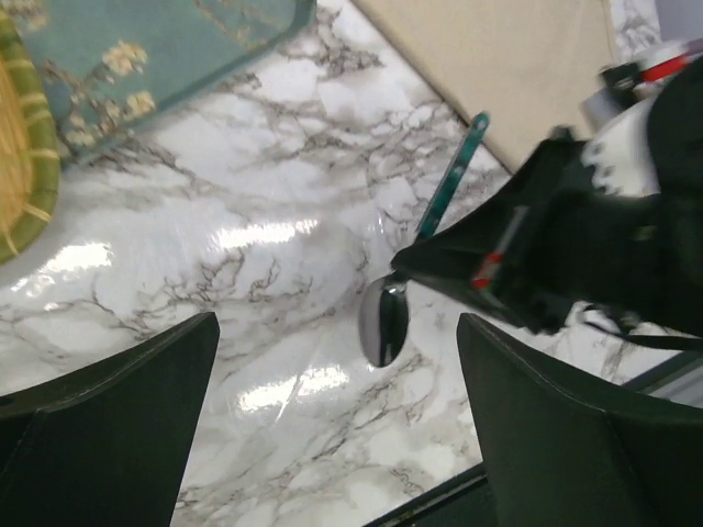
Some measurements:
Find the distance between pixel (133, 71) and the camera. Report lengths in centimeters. 27.3 cm
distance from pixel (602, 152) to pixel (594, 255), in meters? 0.065 m
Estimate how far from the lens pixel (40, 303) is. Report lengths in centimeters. 24.4 cm
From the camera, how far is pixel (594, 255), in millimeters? 194 mm
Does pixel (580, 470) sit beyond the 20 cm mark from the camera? no
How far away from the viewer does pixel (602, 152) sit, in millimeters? 223 mm
